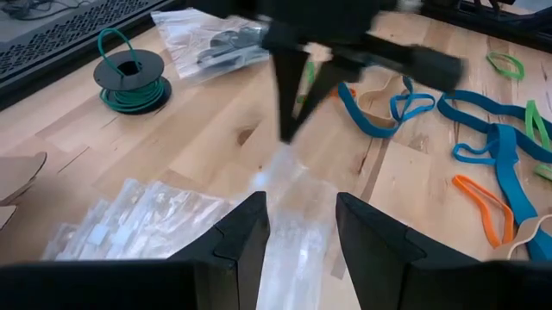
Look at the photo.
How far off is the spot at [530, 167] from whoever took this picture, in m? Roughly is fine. ~0.30 m
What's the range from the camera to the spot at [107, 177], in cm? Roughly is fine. ~24 cm
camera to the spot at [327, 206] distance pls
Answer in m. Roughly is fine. ~0.25 m
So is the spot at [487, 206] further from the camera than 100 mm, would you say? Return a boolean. true
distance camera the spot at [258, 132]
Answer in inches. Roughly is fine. ~12 in
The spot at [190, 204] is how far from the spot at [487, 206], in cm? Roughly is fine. ~27 cm
